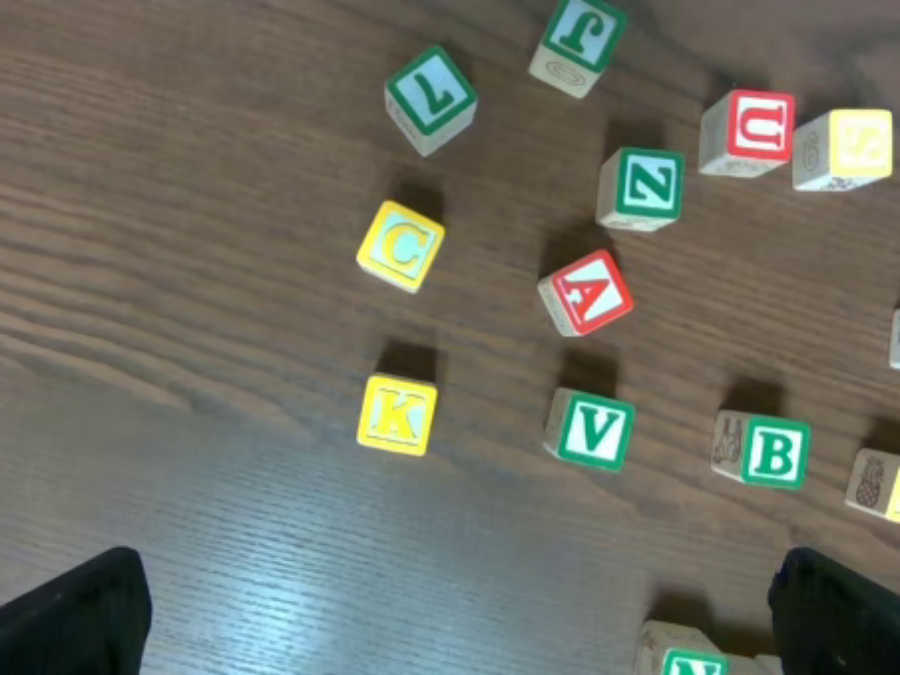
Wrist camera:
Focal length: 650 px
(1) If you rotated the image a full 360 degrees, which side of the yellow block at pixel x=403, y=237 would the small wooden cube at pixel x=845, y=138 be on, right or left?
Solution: right
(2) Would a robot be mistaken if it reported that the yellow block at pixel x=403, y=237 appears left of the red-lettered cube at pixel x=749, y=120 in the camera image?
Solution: no
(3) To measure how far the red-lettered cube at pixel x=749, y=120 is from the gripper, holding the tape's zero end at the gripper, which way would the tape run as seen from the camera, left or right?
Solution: right
